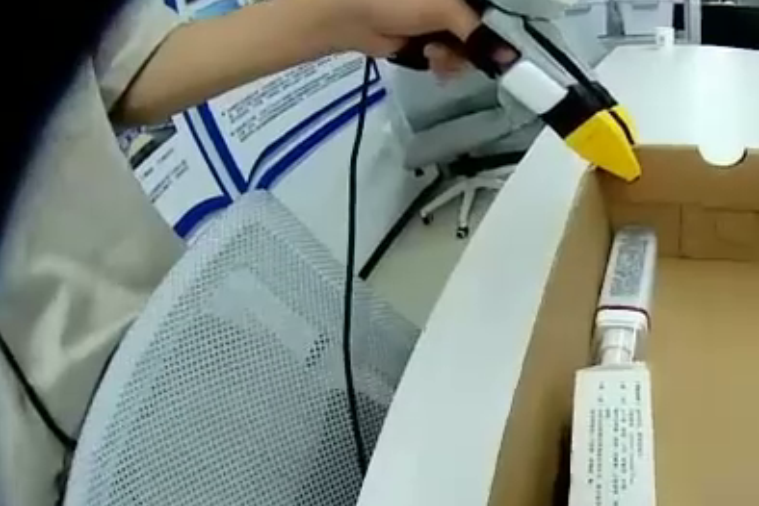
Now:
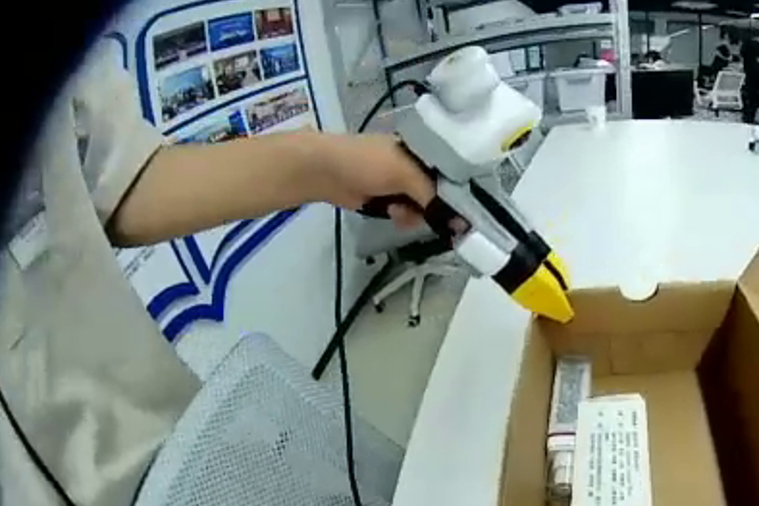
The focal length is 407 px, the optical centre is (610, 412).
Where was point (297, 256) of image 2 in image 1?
[342, 171]
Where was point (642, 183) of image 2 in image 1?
[714, 93]
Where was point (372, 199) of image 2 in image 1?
[407, 40]
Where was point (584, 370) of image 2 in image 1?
[648, 242]
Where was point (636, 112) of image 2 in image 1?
[705, 43]
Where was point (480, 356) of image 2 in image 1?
[523, 235]
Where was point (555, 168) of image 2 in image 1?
[619, 76]
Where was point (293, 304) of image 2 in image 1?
[336, 218]
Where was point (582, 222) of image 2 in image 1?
[649, 119]
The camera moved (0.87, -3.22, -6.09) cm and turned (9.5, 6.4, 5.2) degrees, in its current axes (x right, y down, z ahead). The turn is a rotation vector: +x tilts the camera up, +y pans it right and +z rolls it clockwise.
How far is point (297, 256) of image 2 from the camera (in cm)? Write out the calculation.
Same point in image 1: (342, 171)
Lens distortion: too large to triangulate
Depth by eye ≈ 130.4 cm
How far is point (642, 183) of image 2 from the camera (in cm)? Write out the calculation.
Same point in image 1: (714, 93)
Lens distortion: too large to triangulate
Depth by eye ≈ 68.2 cm
